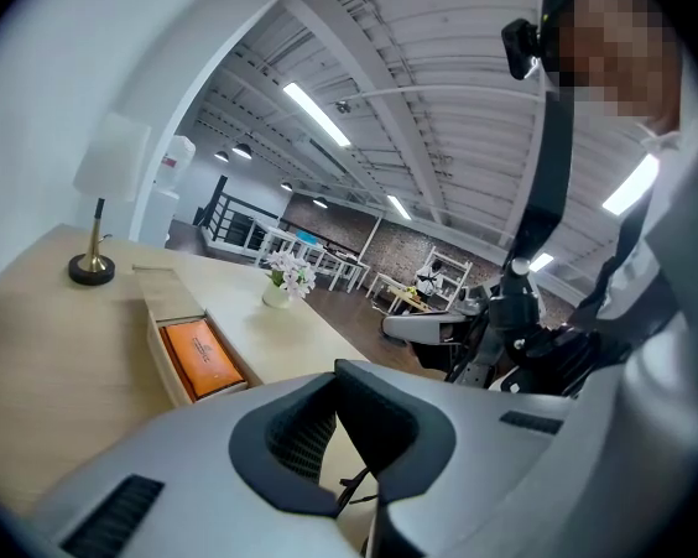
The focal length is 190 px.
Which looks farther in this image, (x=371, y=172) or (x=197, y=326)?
(x=371, y=172)

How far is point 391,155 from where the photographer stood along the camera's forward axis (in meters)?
2.94

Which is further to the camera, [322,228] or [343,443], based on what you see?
[322,228]

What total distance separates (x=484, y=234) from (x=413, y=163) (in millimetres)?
2799

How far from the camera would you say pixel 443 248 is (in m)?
4.43

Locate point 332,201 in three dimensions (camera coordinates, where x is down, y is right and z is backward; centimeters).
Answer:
(-220.4, -45.4, -498.5)

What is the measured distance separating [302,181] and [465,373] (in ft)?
17.96

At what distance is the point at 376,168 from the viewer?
3.62 meters

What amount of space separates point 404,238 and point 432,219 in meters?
0.90

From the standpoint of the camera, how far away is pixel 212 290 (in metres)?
0.52

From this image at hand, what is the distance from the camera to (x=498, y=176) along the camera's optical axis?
212.3 cm

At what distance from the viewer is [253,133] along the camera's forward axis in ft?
10.96

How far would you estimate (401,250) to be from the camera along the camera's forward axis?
4.77 metres

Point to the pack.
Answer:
(202, 356)

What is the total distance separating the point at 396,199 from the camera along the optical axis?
371.9 centimetres

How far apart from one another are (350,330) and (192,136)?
5.86m

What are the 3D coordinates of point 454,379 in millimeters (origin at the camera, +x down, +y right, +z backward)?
(123, 131, -200)

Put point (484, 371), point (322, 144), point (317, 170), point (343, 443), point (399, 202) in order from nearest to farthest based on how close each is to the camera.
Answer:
point (484, 371), point (343, 443), point (322, 144), point (399, 202), point (317, 170)
